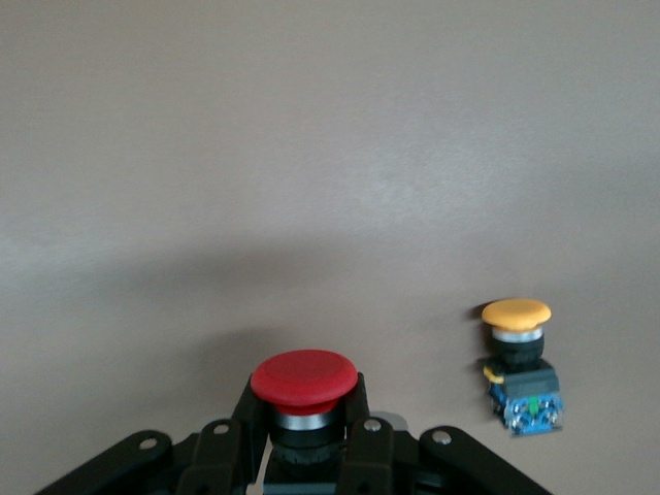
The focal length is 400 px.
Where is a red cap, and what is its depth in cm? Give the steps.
Location: (305, 376)
Edge pixels: (250, 385), (356, 378)
Span in pixels = sqrt((356 - 250)^2 + (385 - 378)^2) = 106 px
Real span: about 3.8 cm
Depth = focal length * real span / span in pixels = 400 * 3.8 / 106 = 14.3 cm
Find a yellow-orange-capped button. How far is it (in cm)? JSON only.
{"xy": [519, 361], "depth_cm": 23.8}
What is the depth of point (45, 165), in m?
0.25
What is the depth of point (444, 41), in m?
0.25
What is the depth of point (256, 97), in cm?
25.1
